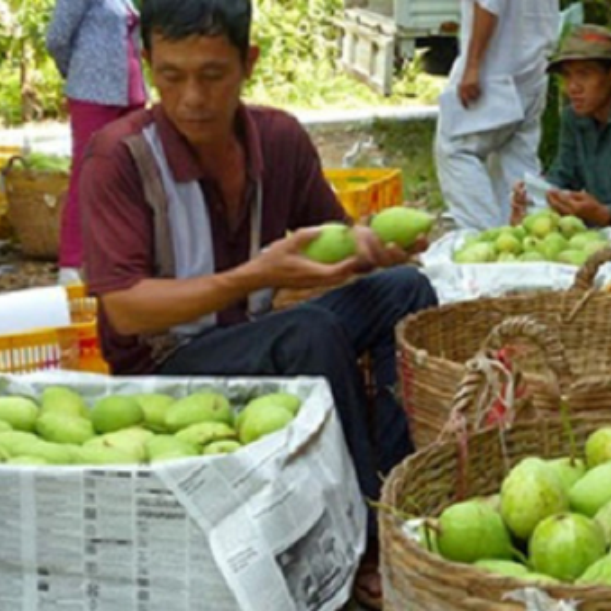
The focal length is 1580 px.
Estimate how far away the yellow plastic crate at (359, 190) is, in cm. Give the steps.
Edges: (327, 181), (403, 181)
Real size ≈ 33.3 cm
Size in pixels = 403 - 327 = 76 px
Depth = focal length · real size / size in pixels = 1580 · 33.3 / 76 = 692.3 cm
